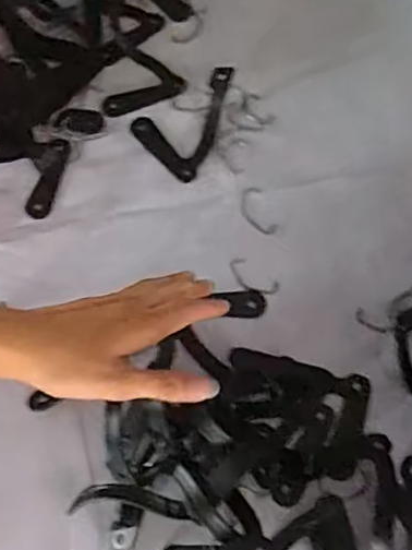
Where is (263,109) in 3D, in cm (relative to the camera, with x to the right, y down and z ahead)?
(4.8, -14.0, 56.5)

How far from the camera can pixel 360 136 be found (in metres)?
0.55

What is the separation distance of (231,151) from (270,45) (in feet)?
0.40

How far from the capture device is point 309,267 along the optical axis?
0.51m

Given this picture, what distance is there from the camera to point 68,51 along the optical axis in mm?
569

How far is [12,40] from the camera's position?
0.56 metres

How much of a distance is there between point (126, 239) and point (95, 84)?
148 millimetres

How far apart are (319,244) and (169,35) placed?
23.7cm

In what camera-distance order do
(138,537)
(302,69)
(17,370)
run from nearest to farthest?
(17,370)
(138,537)
(302,69)

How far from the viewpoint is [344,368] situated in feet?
1.54

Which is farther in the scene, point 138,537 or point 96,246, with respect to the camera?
point 96,246

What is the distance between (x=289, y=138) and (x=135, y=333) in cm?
25.3

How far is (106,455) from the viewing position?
0.42m

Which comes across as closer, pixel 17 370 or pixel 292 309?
pixel 17 370

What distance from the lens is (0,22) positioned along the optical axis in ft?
1.83

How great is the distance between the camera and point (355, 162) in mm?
542

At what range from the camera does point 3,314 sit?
354 millimetres

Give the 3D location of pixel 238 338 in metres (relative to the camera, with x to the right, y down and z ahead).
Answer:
(0.023, 0.045, 0.460)

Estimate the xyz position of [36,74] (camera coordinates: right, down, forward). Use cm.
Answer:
(-14.5, -17.1, 55.6)

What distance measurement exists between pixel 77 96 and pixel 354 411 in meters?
0.34

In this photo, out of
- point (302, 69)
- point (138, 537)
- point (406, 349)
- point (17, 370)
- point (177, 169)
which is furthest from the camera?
point (302, 69)

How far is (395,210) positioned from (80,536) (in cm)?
33.9

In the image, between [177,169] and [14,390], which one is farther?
[177,169]
